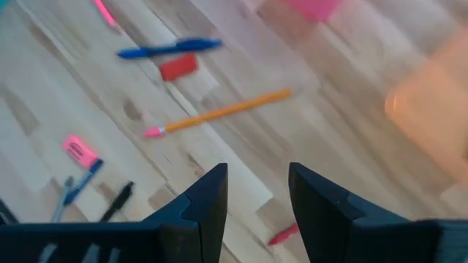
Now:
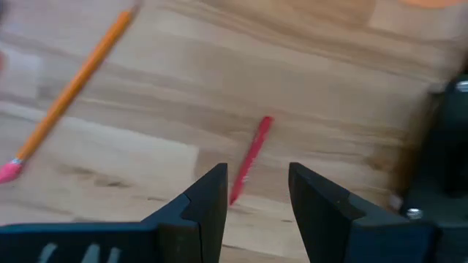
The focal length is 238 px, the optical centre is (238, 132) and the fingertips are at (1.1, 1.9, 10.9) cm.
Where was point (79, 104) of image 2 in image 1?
[220, 121]
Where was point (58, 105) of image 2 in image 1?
[209, 114]
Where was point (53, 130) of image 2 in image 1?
[194, 126]
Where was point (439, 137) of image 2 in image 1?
out of view
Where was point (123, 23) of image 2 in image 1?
[281, 95]
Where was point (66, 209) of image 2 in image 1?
[166, 175]
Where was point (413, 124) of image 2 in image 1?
out of view
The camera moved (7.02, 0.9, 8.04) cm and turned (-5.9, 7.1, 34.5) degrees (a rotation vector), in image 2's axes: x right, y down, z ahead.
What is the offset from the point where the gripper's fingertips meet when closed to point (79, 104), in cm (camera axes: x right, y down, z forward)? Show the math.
Match in image 1: (220, 121)
Lens distortion: small
With the camera's turn undone = (220, 121) rotated by (5.9, -7.1, -34.5) degrees = (181, 119)
Disparity in x = 181 - 79 = 102 px
Pixels from centre = 181 - 238 = -57 px
Depth = (focal length * move right - pixels from centre * move ahead) / disparity = (238 * 7.02 - (-57) * 8.04) / 102 = (1670.76 - (-458.28)) / 102 = 2129.04 / 102 = 20.9 cm
Right of the camera = (x - centre x) * depth / focal length = (79 - 238) * 20.9 / 238 = -14.0 cm
Down from the camera = (y - centre y) * depth / focal length = (104 - 132) * 20.9 / 238 = -2.5 cm
Offset = (right, down, depth) - fingertips = (-14.0, -2.5, 20.9) - (1.1, 1.9, 10.9) = (-15.1, -4.4, 10.0) cm
Between the fingers? no
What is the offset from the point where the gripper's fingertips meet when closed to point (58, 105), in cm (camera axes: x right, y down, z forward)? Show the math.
Match in image 1: (209, 114)
Lens distortion: small
With the camera's turn undone = (209, 114) rotated by (5.9, -7.1, -34.5) degrees = (167, 119)
Disparity in x = 167 - 58 = 109 px
Pixels from centre = 167 - 238 = -71 px
Depth = (focal length * move right - pixels from centre * move ahead) / disparity = (238 * 7.02 - (-71) * 8.04) / 109 = (1670.76 - (-570.84)) / 109 = 2241.6 / 109 = 20.6 cm
Right of the camera ~ -15.8 cm
Down from the camera ~ -2.4 cm
Offset = (right, down, depth) - fingertips = (-15.8, -2.4, 20.6) - (1.1, 1.9, 10.9) = (-16.9, -4.3, 9.7) cm
Between the fingers? no
